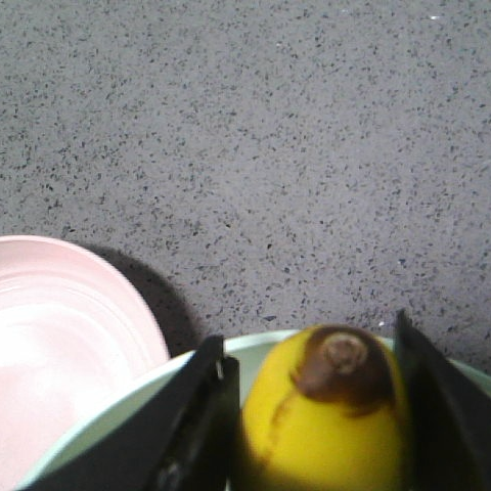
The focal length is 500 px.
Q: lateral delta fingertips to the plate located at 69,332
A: Left 122 mm.
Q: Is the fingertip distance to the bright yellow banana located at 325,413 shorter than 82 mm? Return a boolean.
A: True
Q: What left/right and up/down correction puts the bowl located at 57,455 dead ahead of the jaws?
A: Left 73 mm, then down 38 mm.
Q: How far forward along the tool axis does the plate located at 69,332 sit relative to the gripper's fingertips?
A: 123 mm.
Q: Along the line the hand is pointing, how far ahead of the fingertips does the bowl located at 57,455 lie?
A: 14 mm.
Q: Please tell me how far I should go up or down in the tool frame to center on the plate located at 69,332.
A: Down 66 mm.
